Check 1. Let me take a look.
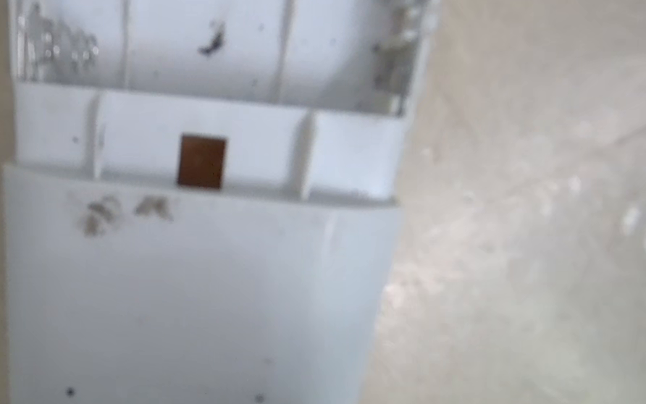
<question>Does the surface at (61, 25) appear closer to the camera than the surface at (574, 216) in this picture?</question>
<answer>Yes.</answer>
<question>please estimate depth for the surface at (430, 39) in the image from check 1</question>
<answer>About 82 millimetres.</answer>
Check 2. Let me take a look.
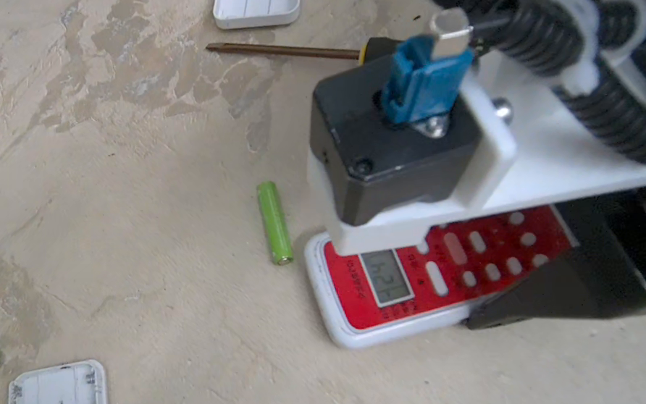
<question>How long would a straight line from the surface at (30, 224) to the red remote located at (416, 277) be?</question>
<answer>I get 224 millimetres.</answer>
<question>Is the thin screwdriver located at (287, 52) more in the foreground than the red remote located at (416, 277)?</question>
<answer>No.</answer>
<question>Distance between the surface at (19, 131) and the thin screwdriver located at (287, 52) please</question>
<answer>Straight line: 190 millimetres.</answer>
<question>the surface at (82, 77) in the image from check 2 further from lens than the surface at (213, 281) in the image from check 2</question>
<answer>Yes.</answer>
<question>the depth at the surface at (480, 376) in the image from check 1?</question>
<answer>Maybe 100 millimetres.</answer>
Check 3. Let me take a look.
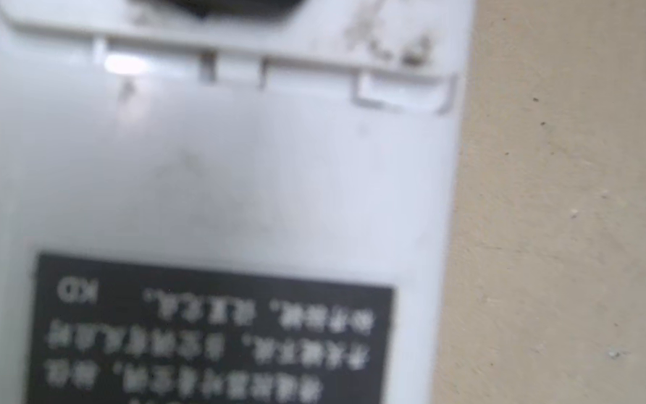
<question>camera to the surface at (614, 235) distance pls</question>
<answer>210 millimetres.</answer>
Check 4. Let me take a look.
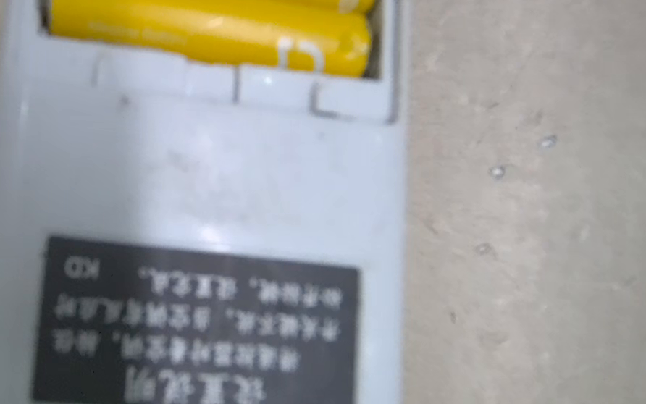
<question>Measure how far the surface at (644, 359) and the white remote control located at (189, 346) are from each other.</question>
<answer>Estimated: 107 millimetres.</answer>
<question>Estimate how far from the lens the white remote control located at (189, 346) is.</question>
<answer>Around 52 millimetres.</answer>
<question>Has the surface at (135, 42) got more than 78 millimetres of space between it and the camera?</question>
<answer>No.</answer>
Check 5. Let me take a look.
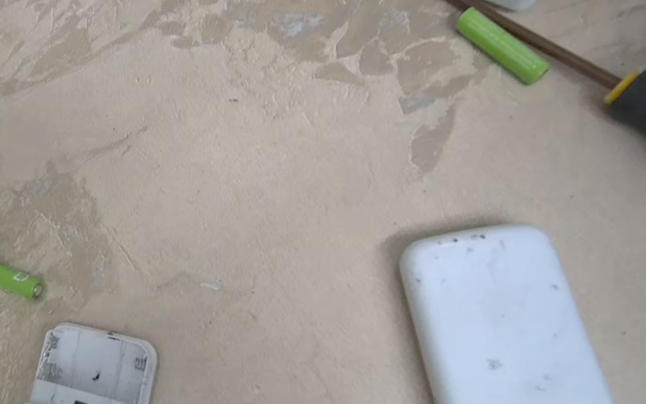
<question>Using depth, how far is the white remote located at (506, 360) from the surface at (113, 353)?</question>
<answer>~154 millimetres</answer>
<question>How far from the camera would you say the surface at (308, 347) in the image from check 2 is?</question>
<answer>Somewhere near 244 millimetres.</answer>
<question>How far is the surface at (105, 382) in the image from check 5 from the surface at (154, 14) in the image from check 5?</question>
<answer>195 millimetres</answer>
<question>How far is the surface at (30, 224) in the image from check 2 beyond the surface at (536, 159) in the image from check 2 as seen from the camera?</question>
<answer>My estimate is 112 millimetres.</answer>
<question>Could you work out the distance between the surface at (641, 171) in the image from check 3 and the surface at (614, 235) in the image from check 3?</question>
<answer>Roughly 22 millimetres.</answer>
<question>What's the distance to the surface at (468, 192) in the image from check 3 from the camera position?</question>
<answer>It's about 222 millimetres away.</answer>
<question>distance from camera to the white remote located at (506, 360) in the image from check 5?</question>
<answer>Roughly 206 millimetres from the viewpoint.</answer>
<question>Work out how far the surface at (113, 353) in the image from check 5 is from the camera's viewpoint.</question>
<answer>It's about 199 millimetres away.</answer>
